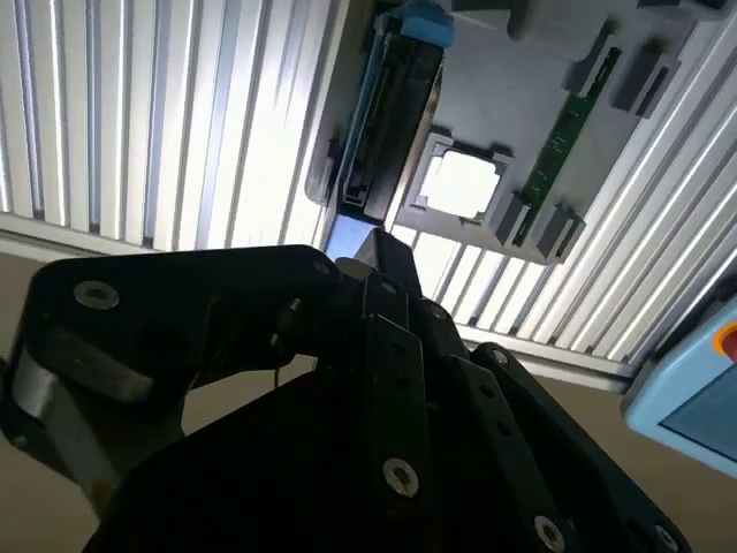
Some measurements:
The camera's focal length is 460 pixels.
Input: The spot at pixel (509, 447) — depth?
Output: 7.8 centimetres
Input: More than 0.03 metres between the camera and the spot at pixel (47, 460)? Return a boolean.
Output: True
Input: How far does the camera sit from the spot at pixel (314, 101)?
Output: 29.7 centimetres
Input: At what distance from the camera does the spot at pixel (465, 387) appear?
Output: 9.1 centimetres
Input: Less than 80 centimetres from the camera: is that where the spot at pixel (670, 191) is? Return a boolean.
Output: True
